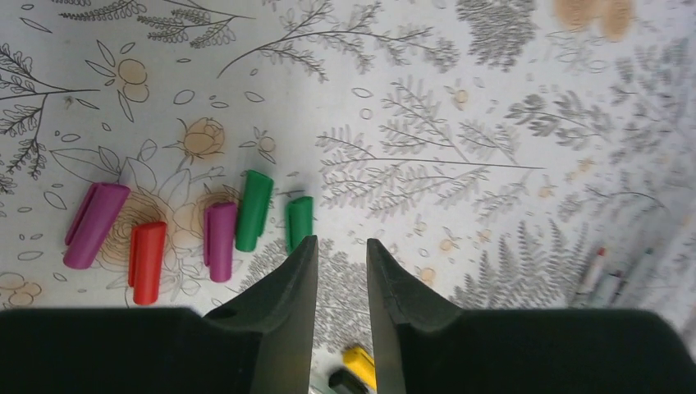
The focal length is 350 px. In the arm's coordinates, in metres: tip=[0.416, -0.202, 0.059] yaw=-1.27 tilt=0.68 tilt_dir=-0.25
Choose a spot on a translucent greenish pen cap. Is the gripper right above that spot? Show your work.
Translucent greenish pen cap: at (259, 184)
Where the gripper would land: (314, 213)
Gap right in the picture: about -0.028 m
Gap up in the picture: about 0.019 m
Picture right, in the arm's axes = (cos(yaw), sin(yaw)) = (cos(-1.27), sin(-1.27)) = (0.296, -0.955)
Picture up, in the arm's axes = (-sin(yaw), cos(yaw)) = (0.955, 0.296)
Move = gap right * picture right + gap up * picture up = -0.028 * (0.296, -0.955) + 0.019 * (0.955, 0.296) = (0.010, 0.032) m
Target = tip + move = (0.416, -0.202) + (0.010, 0.032) = (0.426, -0.170) m
Distance to move = sqrt(0.010^2 + 0.032^2) = 0.034 m
Lined up (within 0.02 m)? 0.034 >= 0.02, so no
